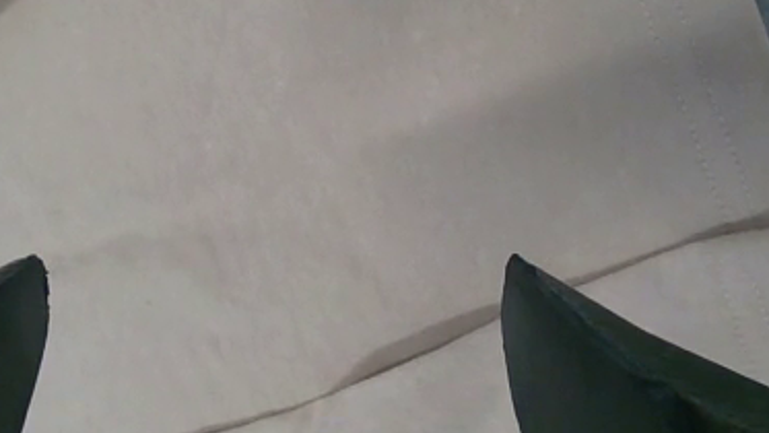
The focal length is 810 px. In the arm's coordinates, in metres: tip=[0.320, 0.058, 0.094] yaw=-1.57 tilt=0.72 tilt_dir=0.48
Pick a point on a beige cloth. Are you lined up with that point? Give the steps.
Beige cloth: at (376, 11)
Going straight down, the gripper lands at: (397, 179)
Gap right in the image: about -0.007 m
Gap up in the image: about 0.045 m
Image right, in the arm's axes = (cos(yaw), sin(yaw)) = (cos(-1.57), sin(-1.57)) = (0.001, -1.000)
Image up, in the arm's axes = (-sin(yaw), cos(yaw)) = (1.000, 0.001)
Move = gap right * image right + gap up * image up = -0.007 * (0.001, -1.000) + 0.045 * (1.000, 0.001) = (0.045, 0.007) m
Target = tip + move = (0.320, 0.058) + (0.045, 0.007) = (0.365, 0.065) m
Length of the move = sqrt(0.045^2 + 0.007^2) = 0.046 m
Lined up (within 0.02 m)? 0.046 >= 0.02, so no
